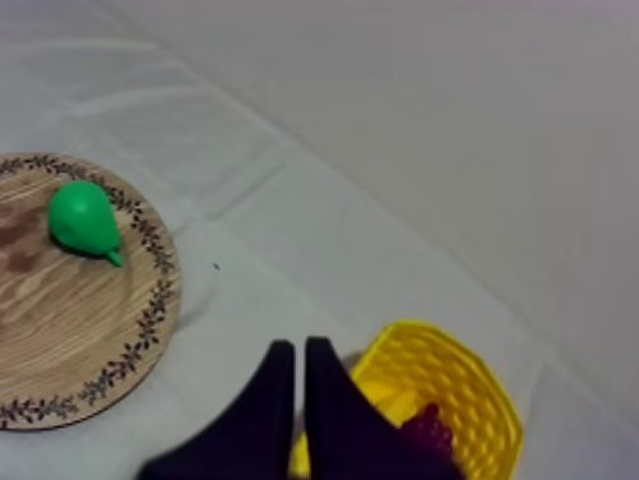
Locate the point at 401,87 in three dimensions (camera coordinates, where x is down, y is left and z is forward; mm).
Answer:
(-189, -101, 590)

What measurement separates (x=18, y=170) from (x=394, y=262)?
45.6 cm

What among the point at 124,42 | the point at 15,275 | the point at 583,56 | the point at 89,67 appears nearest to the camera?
the point at 15,275

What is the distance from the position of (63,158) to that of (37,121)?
0.078m

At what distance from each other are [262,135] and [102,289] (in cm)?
31.3

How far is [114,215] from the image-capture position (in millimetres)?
482

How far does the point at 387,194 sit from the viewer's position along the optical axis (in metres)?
0.660

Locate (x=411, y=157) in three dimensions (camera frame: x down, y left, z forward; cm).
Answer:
(-10.5, -11.8, 62.4)

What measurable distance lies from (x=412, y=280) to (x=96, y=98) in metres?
0.465

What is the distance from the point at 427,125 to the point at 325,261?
211mm

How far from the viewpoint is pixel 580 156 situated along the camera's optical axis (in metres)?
0.524

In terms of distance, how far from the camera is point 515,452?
0.396 m

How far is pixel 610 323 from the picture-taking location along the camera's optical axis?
0.588 meters

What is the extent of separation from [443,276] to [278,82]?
0.342 m

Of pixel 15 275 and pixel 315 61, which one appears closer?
pixel 15 275

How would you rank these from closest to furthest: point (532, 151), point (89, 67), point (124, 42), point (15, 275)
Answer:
point (15, 275), point (532, 151), point (89, 67), point (124, 42)

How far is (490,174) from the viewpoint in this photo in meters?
0.588

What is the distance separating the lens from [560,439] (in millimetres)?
553

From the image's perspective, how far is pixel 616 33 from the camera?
445 millimetres

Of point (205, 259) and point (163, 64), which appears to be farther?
point (163, 64)

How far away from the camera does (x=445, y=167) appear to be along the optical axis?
610 millimetres

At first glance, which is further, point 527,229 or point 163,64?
point 163,64

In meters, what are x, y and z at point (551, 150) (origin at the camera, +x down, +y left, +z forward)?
(-0.107, -0.276, 0.538)
